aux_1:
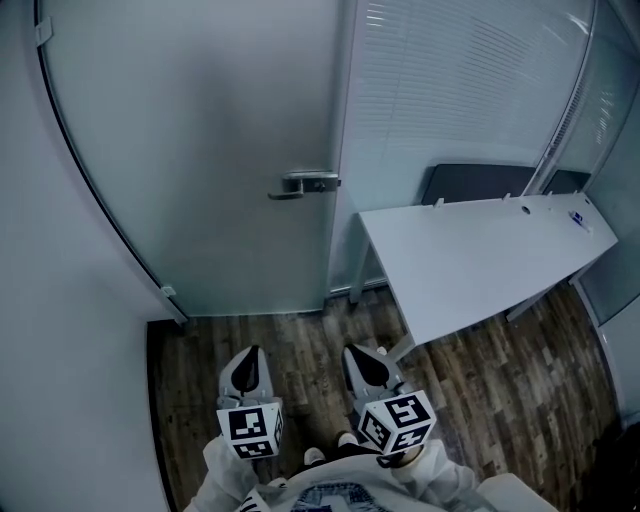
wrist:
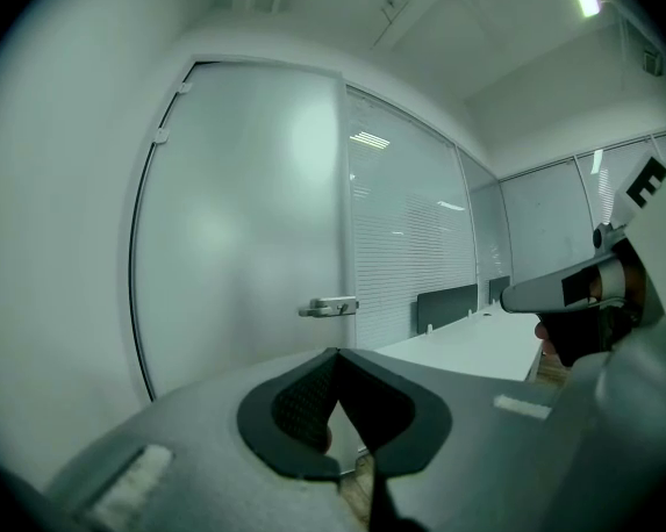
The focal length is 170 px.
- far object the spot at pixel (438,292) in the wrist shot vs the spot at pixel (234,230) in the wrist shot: The spot at pixel (438,292) in the wrist shot
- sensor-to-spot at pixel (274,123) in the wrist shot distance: 66cm
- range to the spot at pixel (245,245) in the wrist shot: 61cm
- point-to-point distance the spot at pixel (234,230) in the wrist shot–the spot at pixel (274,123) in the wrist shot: 54cm
